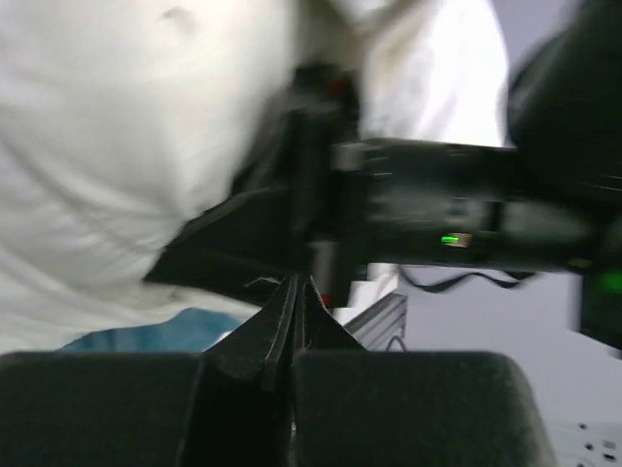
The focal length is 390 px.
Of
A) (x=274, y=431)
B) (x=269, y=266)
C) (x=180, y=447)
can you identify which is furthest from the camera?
(x=269, y=266)

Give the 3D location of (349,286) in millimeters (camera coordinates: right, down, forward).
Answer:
(16, 22, 163)

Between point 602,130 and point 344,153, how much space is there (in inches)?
3.18

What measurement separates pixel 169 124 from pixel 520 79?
0.13 metres

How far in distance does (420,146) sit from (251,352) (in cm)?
11.6

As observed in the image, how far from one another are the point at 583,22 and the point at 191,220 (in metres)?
0.15

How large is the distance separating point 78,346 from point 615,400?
765 millimetres

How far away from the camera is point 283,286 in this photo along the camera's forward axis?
0.13 meters

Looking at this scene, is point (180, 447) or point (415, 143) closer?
point (180, 447)

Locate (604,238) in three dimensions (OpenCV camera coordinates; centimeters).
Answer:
(12.1, 0.2, 15.7)

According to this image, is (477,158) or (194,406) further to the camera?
(477,158)

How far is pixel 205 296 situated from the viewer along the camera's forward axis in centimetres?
20.2

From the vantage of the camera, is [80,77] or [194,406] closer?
[194,406]

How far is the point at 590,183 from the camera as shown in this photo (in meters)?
0.13

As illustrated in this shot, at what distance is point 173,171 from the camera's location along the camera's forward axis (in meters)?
0.14

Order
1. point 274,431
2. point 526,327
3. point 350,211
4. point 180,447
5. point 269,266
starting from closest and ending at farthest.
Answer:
point 180,447 → point 274,431 → point 350,211 → point 269,266 → point 526,327

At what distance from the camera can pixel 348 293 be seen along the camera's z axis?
16.5 centimetres

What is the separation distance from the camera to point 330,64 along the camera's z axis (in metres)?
0.17

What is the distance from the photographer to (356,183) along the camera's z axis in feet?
0.45

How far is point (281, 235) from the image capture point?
17.3cm

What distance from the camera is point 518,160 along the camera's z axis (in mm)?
158

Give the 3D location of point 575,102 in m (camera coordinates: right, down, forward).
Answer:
(0.083, -0.041, 0.119)

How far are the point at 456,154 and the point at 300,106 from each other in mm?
69
